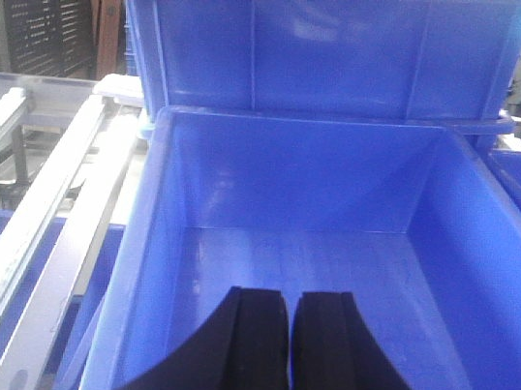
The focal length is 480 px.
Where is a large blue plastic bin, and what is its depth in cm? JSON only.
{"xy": [434, 60], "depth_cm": 55.3}
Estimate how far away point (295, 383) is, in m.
0.083
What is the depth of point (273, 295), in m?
0.111
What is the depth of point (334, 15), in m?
0.514
